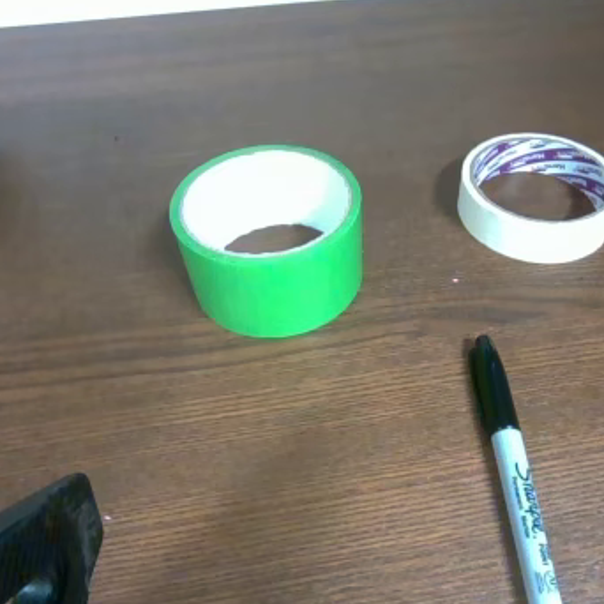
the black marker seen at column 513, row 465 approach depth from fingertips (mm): 104
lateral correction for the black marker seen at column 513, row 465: right
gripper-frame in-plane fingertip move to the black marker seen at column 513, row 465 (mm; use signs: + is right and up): 51, -82
